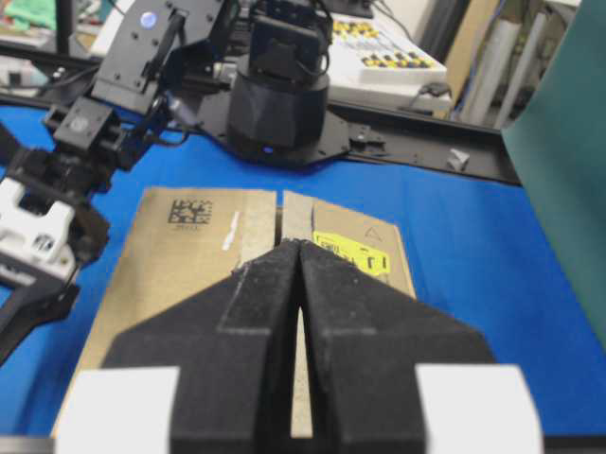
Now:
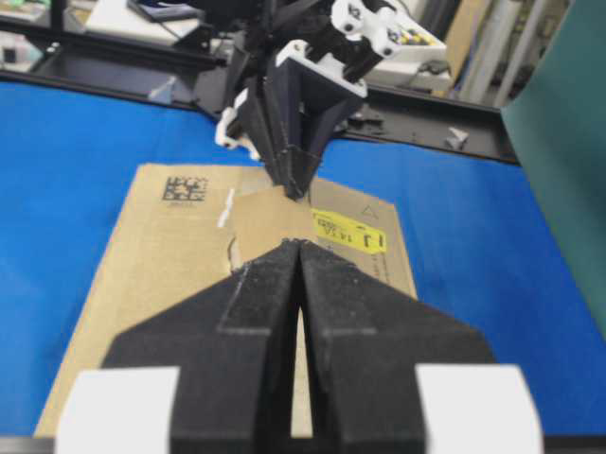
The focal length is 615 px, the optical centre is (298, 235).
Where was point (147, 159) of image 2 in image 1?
[152, 183]
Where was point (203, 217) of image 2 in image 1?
[208, 239]
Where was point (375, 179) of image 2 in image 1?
[377, 200]
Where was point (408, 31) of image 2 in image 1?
[408, 54]
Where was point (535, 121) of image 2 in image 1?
[535, 143]
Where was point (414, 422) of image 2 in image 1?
on the gripper
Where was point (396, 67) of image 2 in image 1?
[396, 90]
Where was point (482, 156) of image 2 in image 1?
[483, 177]
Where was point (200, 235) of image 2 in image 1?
[205, 257]
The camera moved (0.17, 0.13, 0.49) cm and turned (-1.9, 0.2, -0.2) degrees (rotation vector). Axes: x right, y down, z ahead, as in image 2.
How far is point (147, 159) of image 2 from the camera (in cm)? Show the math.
Same point in image 1: (152, 183)
Lens distortion: small
Without the rotation = (152, 183) rotated by (1.9, -0.2, 0.2) degrees = (149, 162)
Disparity in y = 162 - 159 = 3 px, too small to triangulate
Depth by eye ≈ 68.7 cm
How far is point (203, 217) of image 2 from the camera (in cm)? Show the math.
Same point in image 1: (208, 239)
Lens distortion: small
Without the rotation = (208, 239) rotated by (1.9, -0.2, 0.2) degrees = (206, 218)
Disparity in x = 206 - 203 = 3 px, too small to triangulate
Depth by eye ≈ 43.0 cm
